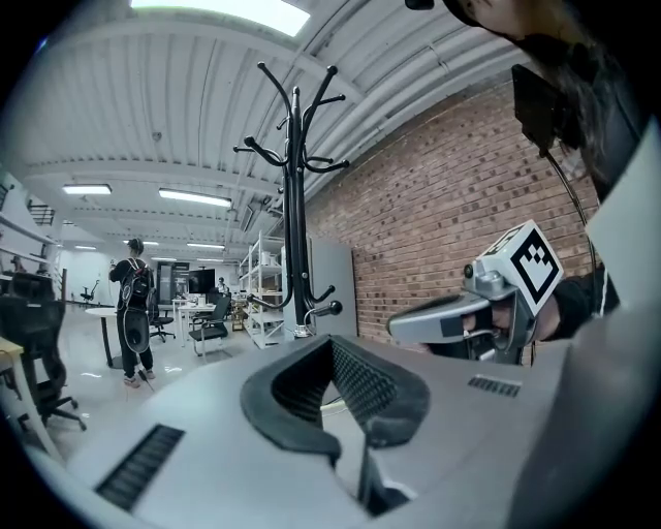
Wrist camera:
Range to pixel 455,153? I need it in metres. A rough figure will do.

Around 0.84 metres.

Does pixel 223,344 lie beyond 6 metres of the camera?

No.

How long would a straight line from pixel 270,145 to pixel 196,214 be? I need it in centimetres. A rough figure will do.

approx 252 centimetres

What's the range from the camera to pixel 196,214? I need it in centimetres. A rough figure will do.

Roughly 280 centimetres from the viewpoint.

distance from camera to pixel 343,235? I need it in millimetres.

I'd estimate 1816 millimetres.

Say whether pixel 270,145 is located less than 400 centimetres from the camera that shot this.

Yes.

